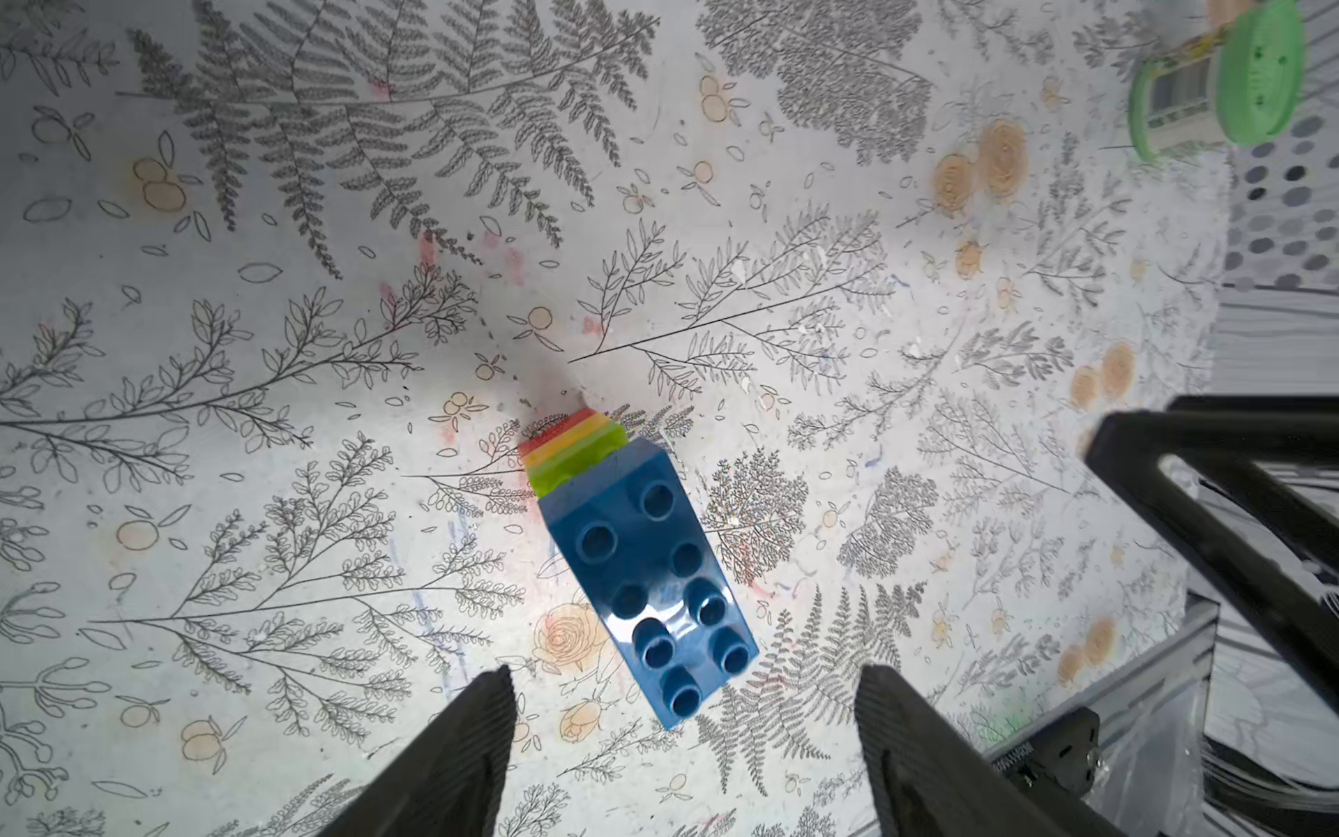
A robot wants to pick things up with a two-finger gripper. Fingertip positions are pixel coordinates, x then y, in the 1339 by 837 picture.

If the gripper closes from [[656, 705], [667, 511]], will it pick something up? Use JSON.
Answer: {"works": false, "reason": "finger_hits_object"}

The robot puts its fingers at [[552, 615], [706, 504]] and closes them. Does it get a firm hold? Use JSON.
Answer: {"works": true}

